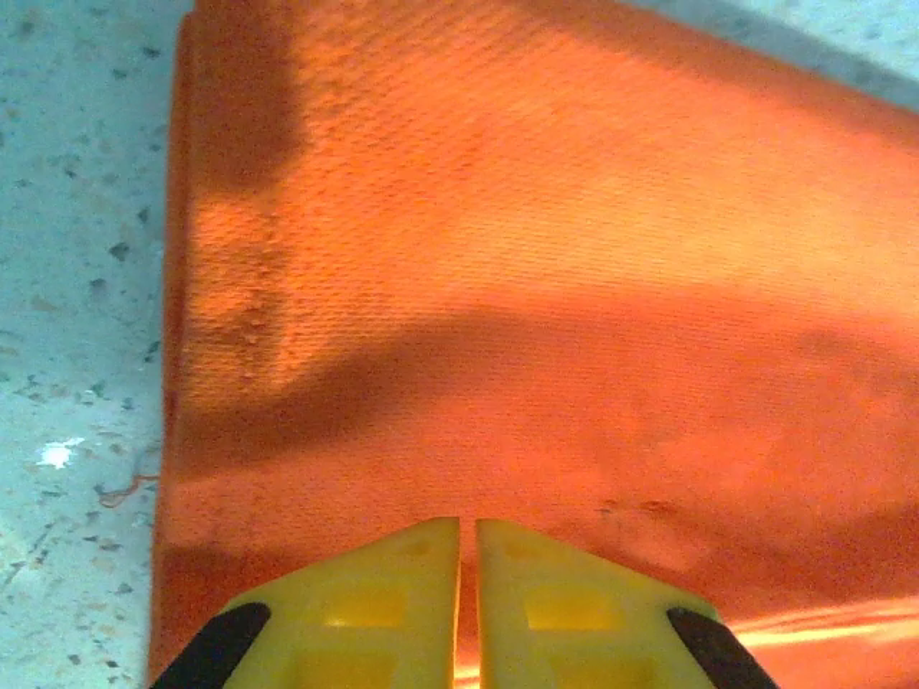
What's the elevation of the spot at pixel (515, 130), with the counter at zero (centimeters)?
0.0cm
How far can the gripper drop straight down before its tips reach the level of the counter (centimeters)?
3.2cm
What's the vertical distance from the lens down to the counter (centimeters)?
10.0cm
